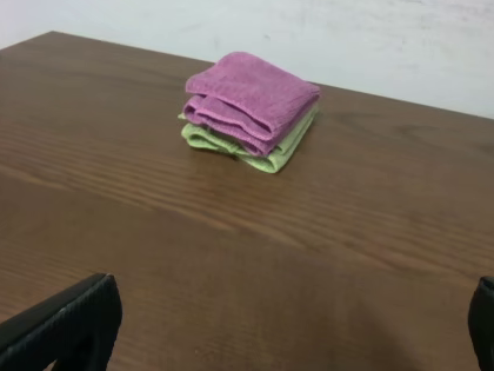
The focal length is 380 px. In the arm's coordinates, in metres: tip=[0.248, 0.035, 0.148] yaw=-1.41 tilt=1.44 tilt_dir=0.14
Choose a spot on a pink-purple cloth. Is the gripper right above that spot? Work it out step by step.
Pink-purple cloth: at (251, 100)
Going straight down, the gripper lands: below the picture
Error right in the picture ≈ -0.030 m
Error up in the picture ≈ 0.294 m
Picture right, in the arm's axes = (cos(yaw), sin(yaw)) = (cos(-1.41), sin(-1.41)) = (0.160, -0.987)
Picture up, in the arm's axes = (-sin(yaw), cos(yaw)) = (0.987, 0.160)
Move = error right * picture right + error up * picture up = -0.030 * (0.160, -0.987) + 0.294 * (0.987, 0.160) = (0.285, 0.077) m
Target = tip + move = (0.248, 0.035) + (0.285, 0.077) = (0.533, 0.112) m
Distance to move = sqrt(0.285^2 + 0.077^2) = 0.295 m
Lined up (within 0.02 m)? 0.295 >= 0.02, so no
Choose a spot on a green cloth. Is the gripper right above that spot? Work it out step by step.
Green cloth: at (204, 139)
Going straight down, the gripper lands: below the picture
Error right in the picture ≈ -0.078 m
Error up in the picture ≈ 0.295 m
Picture right, in the arm's axes = (cos(yaw), sin(yaw)) = (cos(-1.41), sin(-1.41)) = (0.160, -0.987)
Picture up, in the arm's axes = (-sin(yaw), cos(yaw)) = (0.987, 0.160)
Move = error right * picture right + error up * picture up = -0.078 * (0.160, -0.987) + 0.295 * (0.987, 0.160) = (0.279, 0.124) m
Target = tip + move = (0.248, 0.035) + (0.279, 0.124) = (0.527, 0.159) m
Distance to move = sqrt(0.279^2 + 0.124^2) = 0.305 m
Lined up (within 0.02 m)? 0.305 >= 0.02, so no
